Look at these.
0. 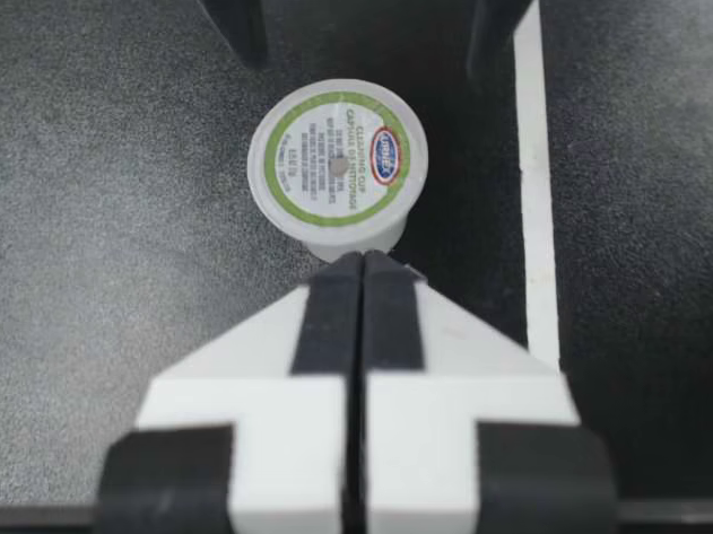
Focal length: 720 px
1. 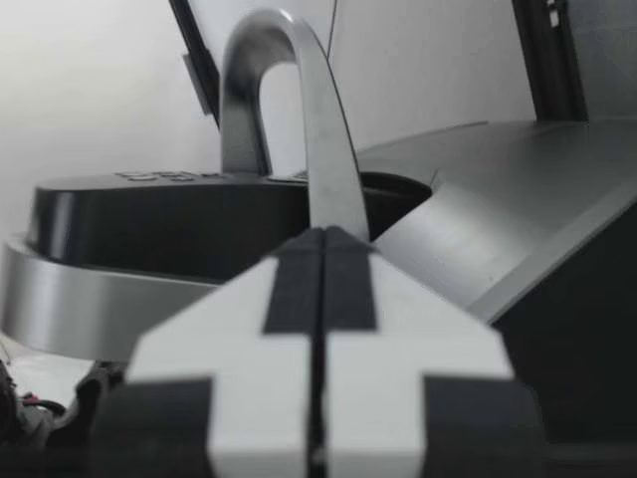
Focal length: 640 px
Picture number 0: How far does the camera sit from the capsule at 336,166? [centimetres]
18.9
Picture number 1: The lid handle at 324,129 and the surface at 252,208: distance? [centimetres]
4.1
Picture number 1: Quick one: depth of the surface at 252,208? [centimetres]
24.5
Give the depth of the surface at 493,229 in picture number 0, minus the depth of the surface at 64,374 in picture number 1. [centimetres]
-72.6
